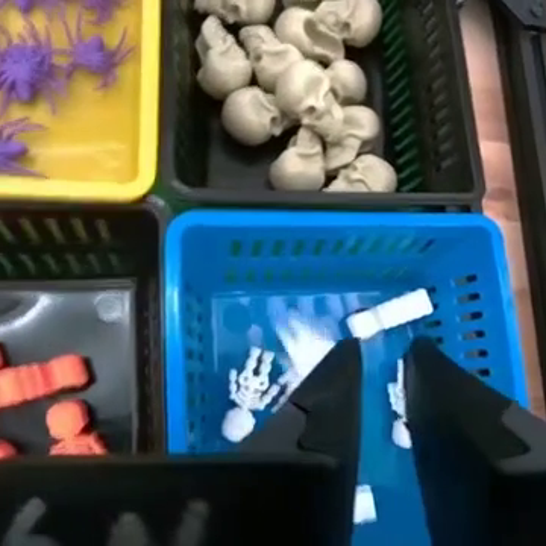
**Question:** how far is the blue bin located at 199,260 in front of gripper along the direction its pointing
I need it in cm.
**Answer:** 5.3 cm

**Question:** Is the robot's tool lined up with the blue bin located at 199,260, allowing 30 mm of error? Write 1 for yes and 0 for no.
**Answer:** 0

